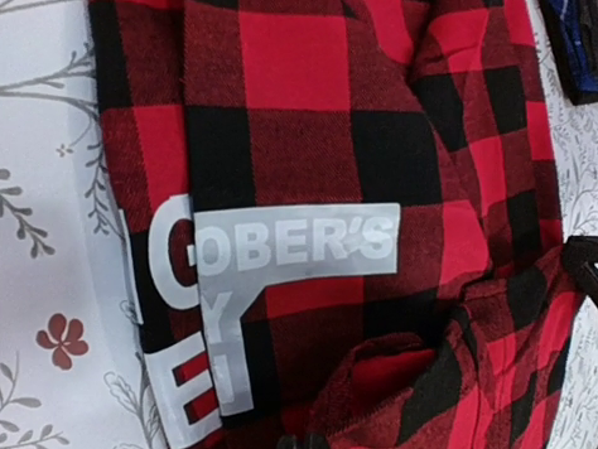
Prompt: Which is at a greater distance from the camera, the spot at pixel <540, 237> or the spot at pixel <387, 29>? Tell me briefly.
Response: The spot at pixel <540, 237> is more distant.

Prompt: the camera and the spot at pixel <201, 437> less than 5 cm apart?
Response: No.

Prompt: Looking at this photo, what's the depth of the spot at pixel <448, 232>? Tell me briefly.
Response: It's roughly 17.1 cm from the lens.

Prompt: Roughly how far is the spot at pixel <540, 237> from the spot at pixel <522, 394> in the actual scene? Tell me briefly.
Response: 10.2 cm

Prompt: How far from the camera would you say the spot at pixel <522, 394> is? Tell me briefly.
Response: 20.3 cm from the camera.

Prompt: Which one is deeper in the image, the spot at pixel <83, 28> or the spot at pixel <545, 291>? Tell me briefly.
Response: The spot at pixel <545, 291> is the farther one.

